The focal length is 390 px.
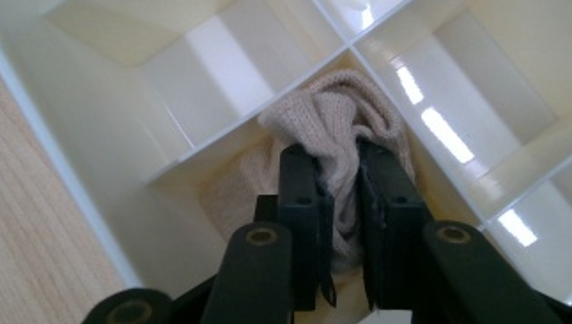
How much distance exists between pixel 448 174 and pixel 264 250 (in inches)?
2.30

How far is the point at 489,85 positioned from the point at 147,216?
5.03 inches

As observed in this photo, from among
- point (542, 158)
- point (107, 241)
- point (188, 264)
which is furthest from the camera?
point (542, 158)

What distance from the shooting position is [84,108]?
9.4cm

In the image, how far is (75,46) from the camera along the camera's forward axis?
11.7 cm

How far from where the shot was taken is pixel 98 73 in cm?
12.1

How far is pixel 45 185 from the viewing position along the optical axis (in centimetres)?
15.4

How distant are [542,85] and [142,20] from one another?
145 mm

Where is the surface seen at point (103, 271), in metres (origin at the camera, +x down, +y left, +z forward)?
(0.041, 0.068, 0.148)

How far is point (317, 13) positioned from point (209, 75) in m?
0.060

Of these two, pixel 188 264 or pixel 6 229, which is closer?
pixel 188 264

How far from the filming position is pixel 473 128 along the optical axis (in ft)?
0.462

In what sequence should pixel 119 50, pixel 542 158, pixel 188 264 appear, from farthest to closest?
pixel 119 50, pixel 542 158, pixel 188 264

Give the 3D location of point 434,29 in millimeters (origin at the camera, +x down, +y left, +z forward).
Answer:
(-51, -57, 143)

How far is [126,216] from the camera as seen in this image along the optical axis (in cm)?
8.0

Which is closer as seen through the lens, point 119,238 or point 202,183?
point 119,238

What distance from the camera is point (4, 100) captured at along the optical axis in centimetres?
15.9

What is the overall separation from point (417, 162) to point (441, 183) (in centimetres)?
1.0

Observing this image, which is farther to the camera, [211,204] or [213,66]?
[213,66]

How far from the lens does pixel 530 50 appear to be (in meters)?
0.130

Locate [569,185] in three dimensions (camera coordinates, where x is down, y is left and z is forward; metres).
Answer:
(0.008, -0.103, 0.136)

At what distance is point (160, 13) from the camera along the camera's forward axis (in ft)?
0.439
